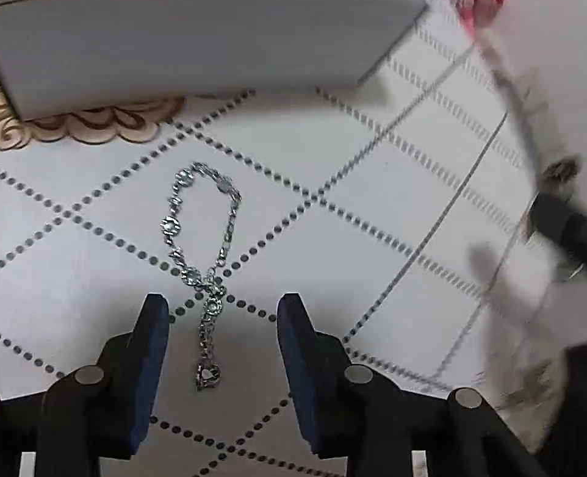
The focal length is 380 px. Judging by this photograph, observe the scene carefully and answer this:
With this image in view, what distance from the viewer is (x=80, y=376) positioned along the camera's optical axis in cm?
7.0

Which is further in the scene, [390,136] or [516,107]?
[516,107]

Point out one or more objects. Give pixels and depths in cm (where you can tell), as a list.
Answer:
- cardboard box [181,54]: 12.5 cm
- silver bracelet [202,255]

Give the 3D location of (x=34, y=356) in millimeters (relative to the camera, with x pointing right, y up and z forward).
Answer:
(-95, -48, 112)

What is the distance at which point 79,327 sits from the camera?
12.2cm

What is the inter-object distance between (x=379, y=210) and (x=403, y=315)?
54 millimetres

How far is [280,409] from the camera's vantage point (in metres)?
0.147

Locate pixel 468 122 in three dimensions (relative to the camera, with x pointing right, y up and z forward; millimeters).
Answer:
(128, 78, 239)

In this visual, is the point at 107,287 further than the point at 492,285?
No

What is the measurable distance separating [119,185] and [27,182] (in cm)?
4.0

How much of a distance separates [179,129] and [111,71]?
0.042 metres

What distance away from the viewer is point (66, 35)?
0.298 ft

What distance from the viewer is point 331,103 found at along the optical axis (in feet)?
0.625

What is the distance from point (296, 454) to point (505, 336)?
154mm

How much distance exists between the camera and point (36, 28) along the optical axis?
81mm

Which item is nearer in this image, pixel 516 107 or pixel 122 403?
pixel 122 403

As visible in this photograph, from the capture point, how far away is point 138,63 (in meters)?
0.122

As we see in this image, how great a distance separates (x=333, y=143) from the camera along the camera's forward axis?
0.606ft
